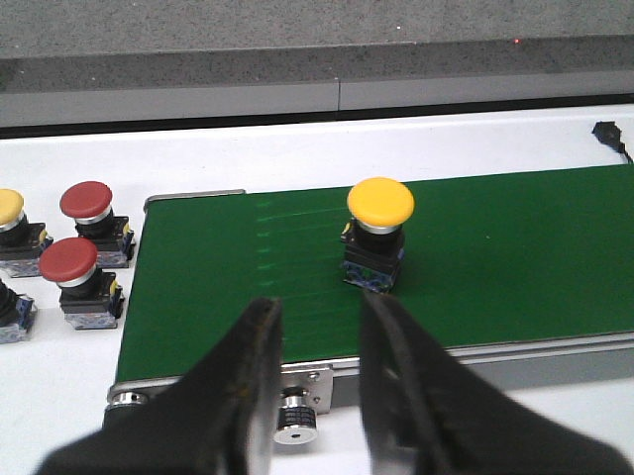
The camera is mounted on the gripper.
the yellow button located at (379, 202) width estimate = 4 centimeters
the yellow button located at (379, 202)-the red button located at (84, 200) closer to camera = the yellow button
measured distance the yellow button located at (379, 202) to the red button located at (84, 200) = 23 centimeters
